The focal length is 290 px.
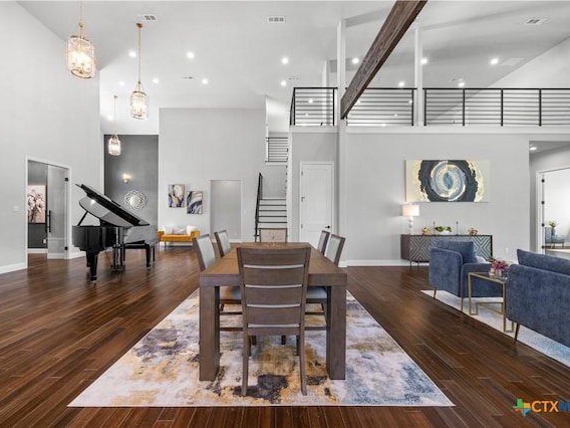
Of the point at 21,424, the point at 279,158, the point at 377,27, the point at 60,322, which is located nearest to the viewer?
the point at 21,424

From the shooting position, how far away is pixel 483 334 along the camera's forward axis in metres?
2.96

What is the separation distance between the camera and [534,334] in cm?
293

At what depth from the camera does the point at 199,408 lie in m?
1.75

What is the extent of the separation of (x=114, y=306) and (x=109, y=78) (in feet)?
24.7

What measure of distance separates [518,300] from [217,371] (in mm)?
2727

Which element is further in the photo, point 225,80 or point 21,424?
point 225,80

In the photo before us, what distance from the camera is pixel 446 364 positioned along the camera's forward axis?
2.35m

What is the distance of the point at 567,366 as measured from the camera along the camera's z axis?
2328mm

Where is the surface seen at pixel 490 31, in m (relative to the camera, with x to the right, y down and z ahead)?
(4.45, -3.96, 6.43)

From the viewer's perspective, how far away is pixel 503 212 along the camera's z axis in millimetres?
6664

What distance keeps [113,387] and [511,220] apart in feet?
25.9

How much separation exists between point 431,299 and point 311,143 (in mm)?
3932

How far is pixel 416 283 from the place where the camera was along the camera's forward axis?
502cm

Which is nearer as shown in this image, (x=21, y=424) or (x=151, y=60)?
(x=21, y=424)

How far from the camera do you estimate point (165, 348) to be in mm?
2529

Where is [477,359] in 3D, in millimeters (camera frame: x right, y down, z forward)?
(1582, 1196, 2439)

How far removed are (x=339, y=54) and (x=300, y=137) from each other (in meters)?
1.88

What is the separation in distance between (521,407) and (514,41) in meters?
8.11

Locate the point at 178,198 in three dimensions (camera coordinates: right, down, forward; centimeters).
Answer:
(-387, -56, 1041)

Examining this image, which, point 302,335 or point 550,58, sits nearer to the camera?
point 302,335

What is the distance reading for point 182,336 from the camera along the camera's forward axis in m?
2.79

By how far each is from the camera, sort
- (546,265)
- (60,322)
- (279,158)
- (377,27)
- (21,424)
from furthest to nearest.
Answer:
(279,158), (377,27), (60,322), (546,265), (21,424)
